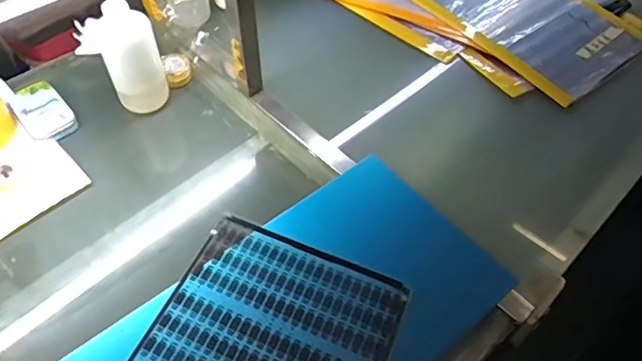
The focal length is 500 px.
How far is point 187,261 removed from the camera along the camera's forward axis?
0.623m

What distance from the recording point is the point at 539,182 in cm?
89.8

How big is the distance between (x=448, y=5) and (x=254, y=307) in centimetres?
71.8

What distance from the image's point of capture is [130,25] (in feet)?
2.254

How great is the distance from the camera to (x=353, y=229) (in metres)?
0.651

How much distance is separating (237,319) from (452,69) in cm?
55.3

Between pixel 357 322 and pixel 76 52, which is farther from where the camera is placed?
pixel 76 52

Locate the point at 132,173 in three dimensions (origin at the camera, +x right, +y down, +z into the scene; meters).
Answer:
(-0.269, -0.011, 0.720)

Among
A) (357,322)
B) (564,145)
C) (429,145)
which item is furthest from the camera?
(429,145)

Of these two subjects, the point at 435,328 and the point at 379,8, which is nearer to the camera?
the point at 435,328

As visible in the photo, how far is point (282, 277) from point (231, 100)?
33.1 cm

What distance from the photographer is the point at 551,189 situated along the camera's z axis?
89.2 centimetres

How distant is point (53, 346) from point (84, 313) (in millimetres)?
44

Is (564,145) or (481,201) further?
(481,201)

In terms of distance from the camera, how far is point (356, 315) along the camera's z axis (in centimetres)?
58.9

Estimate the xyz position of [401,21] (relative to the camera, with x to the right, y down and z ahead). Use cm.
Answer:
(15.8, -31.2, 96.2)

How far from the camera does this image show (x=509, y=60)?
897 millimetres

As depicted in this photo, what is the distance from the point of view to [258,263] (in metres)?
0.625

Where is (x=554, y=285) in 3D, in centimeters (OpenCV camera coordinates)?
(30.5, 13.6, 65.9)

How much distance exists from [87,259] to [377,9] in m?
0.689

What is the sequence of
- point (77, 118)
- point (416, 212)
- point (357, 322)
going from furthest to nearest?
point (77, 118) > point (416, 212) > point (357, 322)

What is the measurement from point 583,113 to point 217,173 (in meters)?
0.597

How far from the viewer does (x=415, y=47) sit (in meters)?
0.925
